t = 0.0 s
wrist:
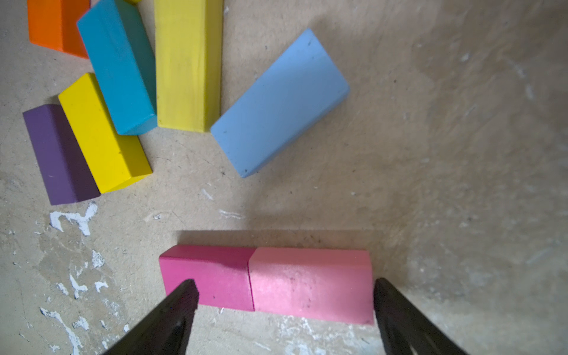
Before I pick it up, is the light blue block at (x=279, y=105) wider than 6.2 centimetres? no
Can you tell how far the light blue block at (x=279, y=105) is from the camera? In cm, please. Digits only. 8.8
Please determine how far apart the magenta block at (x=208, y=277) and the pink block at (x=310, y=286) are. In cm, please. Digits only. 5.7
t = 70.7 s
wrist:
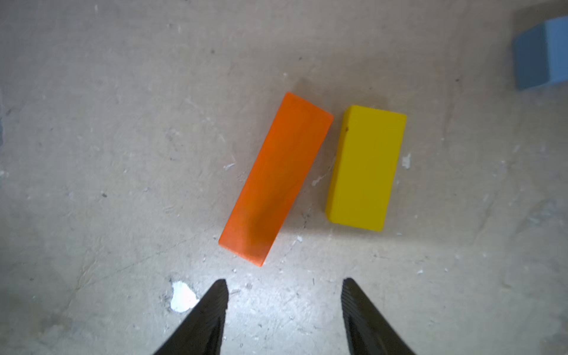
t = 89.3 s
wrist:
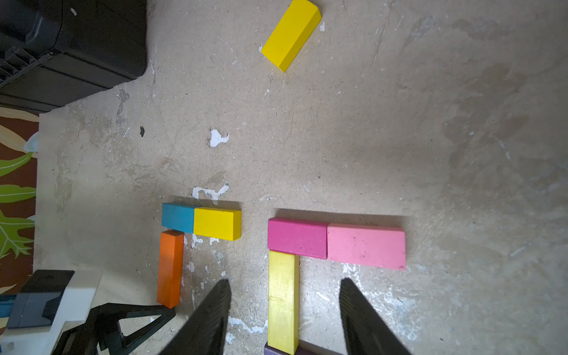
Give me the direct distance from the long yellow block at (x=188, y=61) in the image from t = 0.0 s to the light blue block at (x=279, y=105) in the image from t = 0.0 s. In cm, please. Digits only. 5.0
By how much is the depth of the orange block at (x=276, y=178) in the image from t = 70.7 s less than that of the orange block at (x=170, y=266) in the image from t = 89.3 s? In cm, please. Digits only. 15.1
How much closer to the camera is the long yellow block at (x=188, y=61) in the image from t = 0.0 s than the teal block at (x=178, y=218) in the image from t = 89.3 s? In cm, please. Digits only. 16.1
